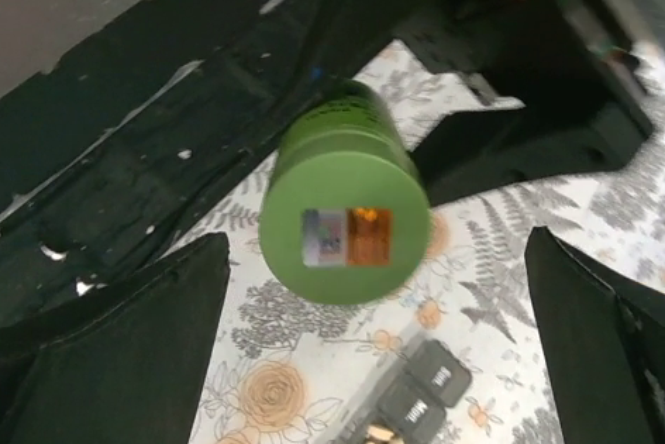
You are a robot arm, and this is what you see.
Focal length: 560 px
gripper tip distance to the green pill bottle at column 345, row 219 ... 1.2 cm
